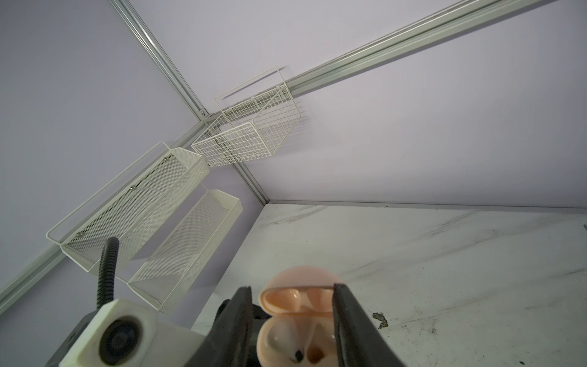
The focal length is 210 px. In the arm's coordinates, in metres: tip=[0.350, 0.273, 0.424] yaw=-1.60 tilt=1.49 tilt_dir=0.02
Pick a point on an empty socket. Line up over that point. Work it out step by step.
Empty socket: at (314, 352)
Spot straight below the gripper: (295, 304)
Gap right in the picture: about 0.001 m
Gap up in the picture: about -0.014 m
Picture right, in the arm's axes = (cos(yaw), sin(yaw)) = (cos(-1.60), sin(-1.60)) = (-0.029, -1.000)
Picture up, in the arm's axes = (-sin(yaw), cos(yaw)) = (1.000, -0.029)
Move = gap right * picture right + gap up * picture up = 0.001 * (-0.029, -1.000) + (-0.014) * (1.000, -0.029) = (-0.014, -0.001) m
Goal = tip + move = (0.350, 0.273) + (-0.014, -0.001) = (0.336, 0.272) m
Length of the move = sqrt((-0.014)^2 + (-0.001)^2) = 0.014 m
Lined up already (within 0.02 m)? 0.014 < 0.02, so yes
